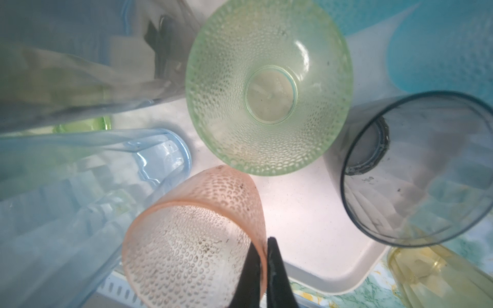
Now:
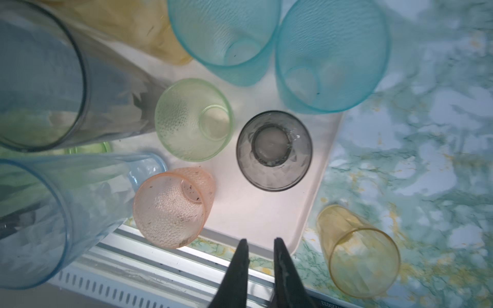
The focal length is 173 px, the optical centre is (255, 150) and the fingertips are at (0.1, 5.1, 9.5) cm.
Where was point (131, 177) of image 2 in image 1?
[142, 176]
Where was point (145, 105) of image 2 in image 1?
[166, 45]
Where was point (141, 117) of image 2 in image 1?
[156, 72]
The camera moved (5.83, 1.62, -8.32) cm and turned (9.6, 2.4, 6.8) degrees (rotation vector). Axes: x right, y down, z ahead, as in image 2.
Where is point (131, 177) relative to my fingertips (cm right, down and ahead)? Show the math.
Match in image 1: (142, 176)
Lens distortion: small
Corrected for the turn = (142, 176) rotated by (-9.6, -2.4, -6.8) degrees = (132, 223)
Disparity in y = 223 − 177 = 46 px
Pixels from centre = 223 − 150 = 73 px
Depth = (focal length × move down − pixels from centre × move ahead) / disparity = (173 × 1.62 − 73 × (-8.32)) / 46 = (280.26 − (-607.36)) / 46 = 887.62 / 46 = 19.3 cm
Right of the camera ≈ -13.9 cm
Down from the camera ≈ 2.8 cm
Offset = (right, down, depth) − fingertips = (-13.9, 2.8, 19.3) − (0.1, 5.1, 9.5) = (-14.0, -2.3, 9.8) cm
If I closed now, would that point be between the fingertips? no
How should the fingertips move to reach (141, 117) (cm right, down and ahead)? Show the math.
Match in image 1: (156, 72)
Lens distortion: small
Corrected for the turn = (156, 72) rotated by (-9.6, -2.4, -6.8) degrees = (145, 115)
Disparity in x = 145 − 141 = 4 px, too small to triangulate
Depth ≈ 16.0 cm
Right of the camera ≈ -10.6 cm
Down from the camera ≈ -2.8 cm
Offset = (right, down, depth) − fingertips = (-10.6, -2.8, 16.0) − (0.1, 5.1, 9.5) = (-10.7, -7.9, 6.5) cm
If I closed now, would that point be between the fingertips? no
